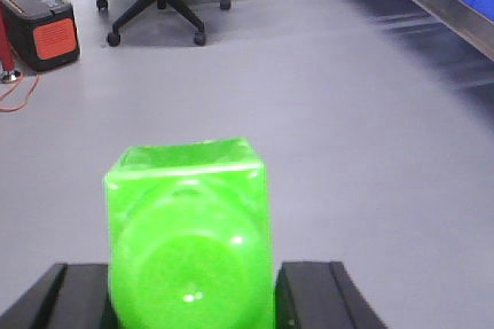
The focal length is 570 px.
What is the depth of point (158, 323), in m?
0.089
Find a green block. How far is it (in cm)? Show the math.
Pixel: (188, 234)
Edge pixels: (109, 296), (274, 285)
Apparent size = √((274 − 109)² + (296 − 285)²) = 165 px
Physical size ≈ 2.8 cm
Depth = focal length × physical size / apparent size = 570 × 2.8 / 165 = 9.7 cm
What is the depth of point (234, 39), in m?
2.512
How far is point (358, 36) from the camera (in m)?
2.521
